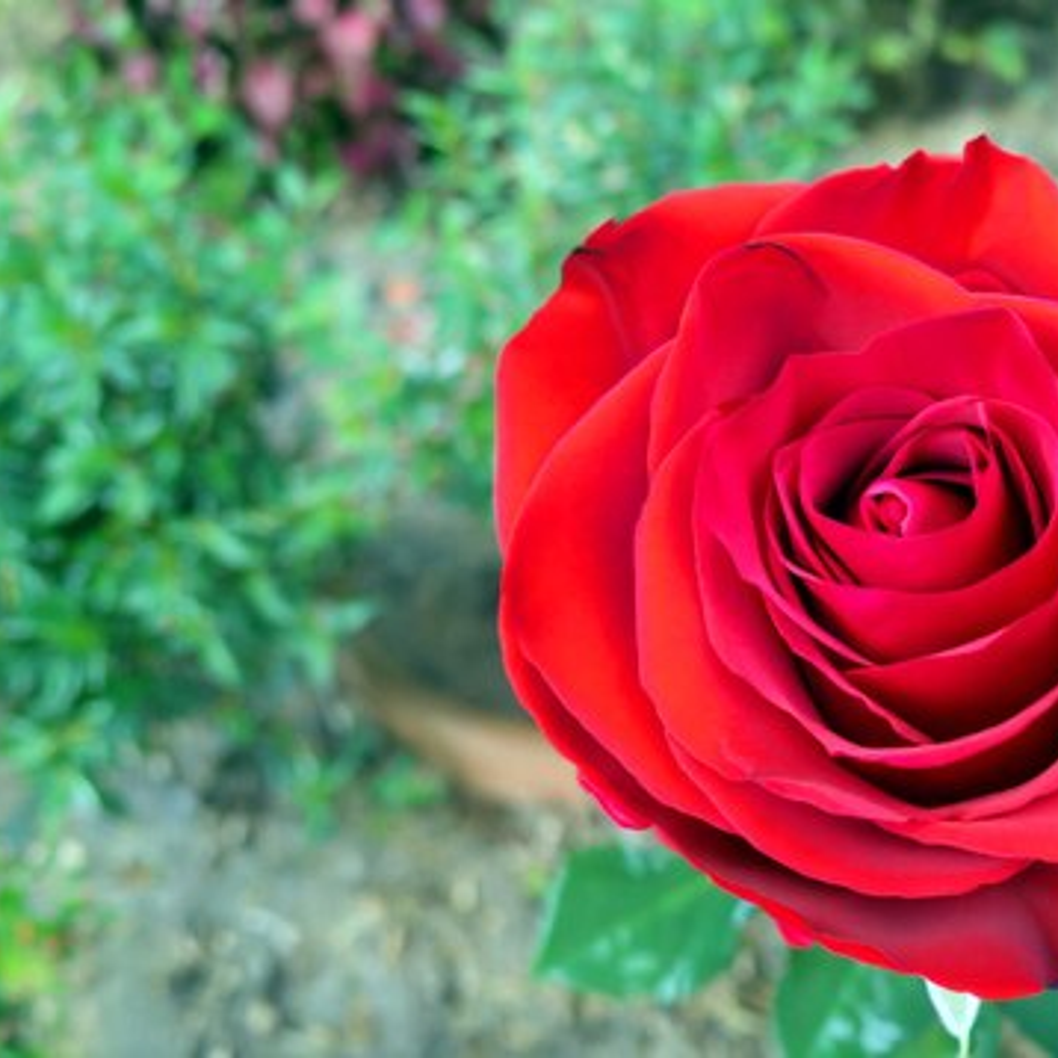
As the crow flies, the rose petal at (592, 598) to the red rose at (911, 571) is four centimetres.
